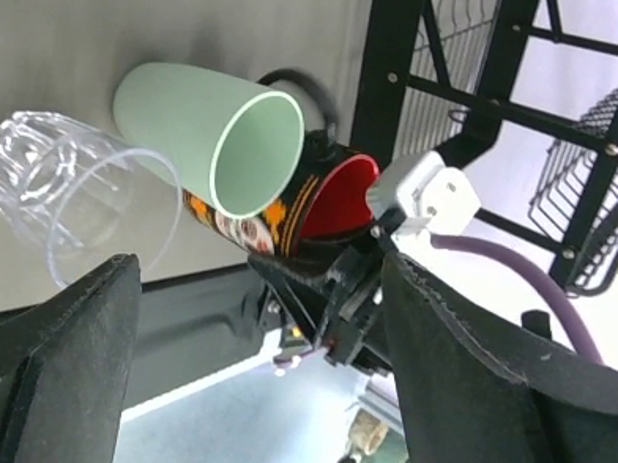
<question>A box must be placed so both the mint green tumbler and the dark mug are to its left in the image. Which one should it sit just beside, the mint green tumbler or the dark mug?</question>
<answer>The dark mug</answer>
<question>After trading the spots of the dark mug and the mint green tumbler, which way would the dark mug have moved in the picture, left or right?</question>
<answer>Left</answer>
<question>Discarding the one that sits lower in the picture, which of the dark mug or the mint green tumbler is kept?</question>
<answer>The mint green tumbler</answer>
